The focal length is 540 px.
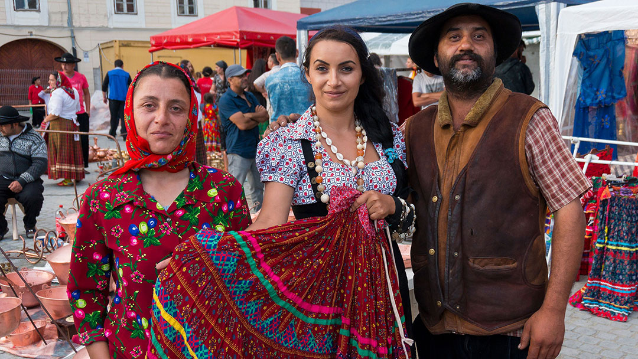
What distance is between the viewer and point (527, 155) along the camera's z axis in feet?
6.68

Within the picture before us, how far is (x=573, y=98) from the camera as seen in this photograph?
5.60 m

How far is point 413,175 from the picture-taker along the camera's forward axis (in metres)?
2.28

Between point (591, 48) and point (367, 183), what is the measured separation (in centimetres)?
462

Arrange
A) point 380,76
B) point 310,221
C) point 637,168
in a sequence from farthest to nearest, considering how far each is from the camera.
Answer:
point 637,168 → point 380,76 → point 310,221

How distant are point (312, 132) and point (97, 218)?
836 mm

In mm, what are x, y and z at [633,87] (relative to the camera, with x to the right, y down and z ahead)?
(3500, -1022, 6008)

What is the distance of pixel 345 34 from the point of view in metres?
2.11

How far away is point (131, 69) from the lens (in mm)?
24078

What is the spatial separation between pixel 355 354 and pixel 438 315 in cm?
48

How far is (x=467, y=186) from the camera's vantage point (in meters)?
2.09

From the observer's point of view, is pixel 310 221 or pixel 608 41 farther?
pixel 608 41

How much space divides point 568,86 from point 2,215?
6.78 meters

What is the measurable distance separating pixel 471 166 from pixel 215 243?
1.02m

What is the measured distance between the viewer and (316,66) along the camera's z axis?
2092 mm

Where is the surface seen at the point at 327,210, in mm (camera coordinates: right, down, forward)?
(32, 116, 2023)

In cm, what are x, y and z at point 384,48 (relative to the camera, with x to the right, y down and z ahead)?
(150, -298, 1230)

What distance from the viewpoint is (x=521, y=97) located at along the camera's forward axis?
211 cm

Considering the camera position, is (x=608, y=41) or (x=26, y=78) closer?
(x=608, y=41)

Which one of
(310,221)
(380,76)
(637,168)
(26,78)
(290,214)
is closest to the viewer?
(310,221)

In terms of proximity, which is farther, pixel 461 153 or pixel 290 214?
pixel 290 214

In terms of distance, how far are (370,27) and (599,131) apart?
11.6 ft

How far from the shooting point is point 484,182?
206cm
